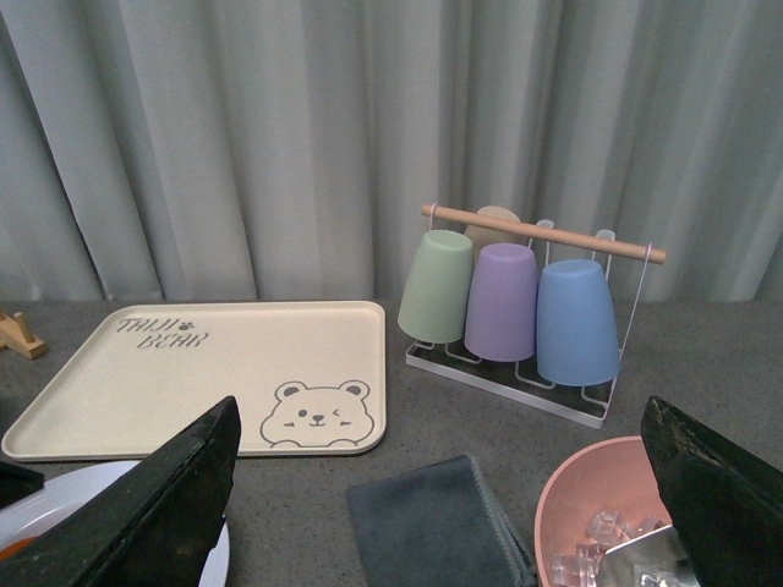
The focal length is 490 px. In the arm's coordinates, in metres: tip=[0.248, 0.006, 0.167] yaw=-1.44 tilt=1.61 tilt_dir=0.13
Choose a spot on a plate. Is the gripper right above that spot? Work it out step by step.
Plate: pixel (49, 506)
Going straight down, the gripper lands: below the picture
Offset right in the picture ≈ -0.297 m
Offset up in the picture ≈ 0.192 m
Picture right, in the arm's axes = (cos(yaw), sin(yaw)) = (cos(-1.44), sin(-1.44)) = (0.130, -0.991)
Picture up, in the arm's axes = (-sin(yaw), cos(yaw)) = (0.991, 0.130)
Move = offset right · picture right + offset up · picture up = -0.297 · (0.130, -0.991) + 0.192 · (0.991, 0.130) = (0.152, 0.319) m
Target = tip + move = (0.248, 0.006) + (0.152, 0.319) = (0.400, 0.325) m
Length of the move = √(0.152² + 0.319²) = 0.353 m
Lined up (within 0.02 m)? 0.353 ≥ 0.02, so no
